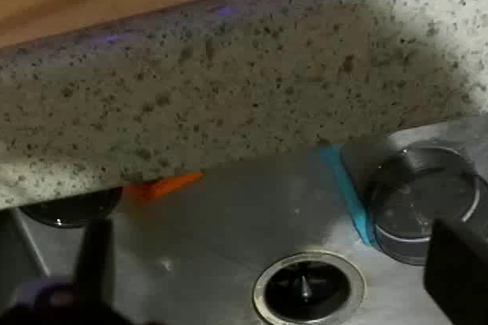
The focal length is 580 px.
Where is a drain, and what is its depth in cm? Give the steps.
Position in the image: (308, 288)
Edge pixels: (253, 291), (364, 291)
Size in the image = 364 - 253 = 111 px
Real size ≈ 11.5 cm
Depth = focal length · real size / size in the image = 580 · 11.5 / 111 = 60.1 cm
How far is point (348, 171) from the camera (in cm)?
52.9
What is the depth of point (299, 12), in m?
0.297
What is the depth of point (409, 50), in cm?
30.6
